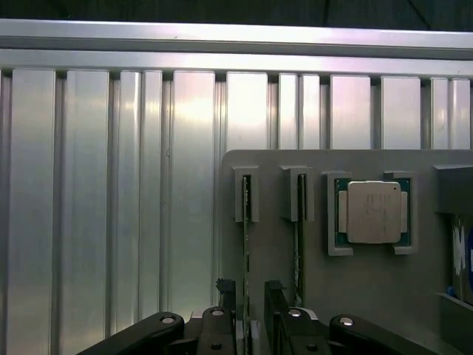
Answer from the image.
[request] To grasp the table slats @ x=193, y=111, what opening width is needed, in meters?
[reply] About 0.032 m
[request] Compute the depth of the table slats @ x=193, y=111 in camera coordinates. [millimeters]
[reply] About 219 mm
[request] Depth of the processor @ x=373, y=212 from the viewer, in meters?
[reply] About 0.200 m
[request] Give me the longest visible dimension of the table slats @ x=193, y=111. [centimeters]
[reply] About 17.8 cm
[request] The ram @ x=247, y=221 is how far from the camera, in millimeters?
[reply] About 194 mm
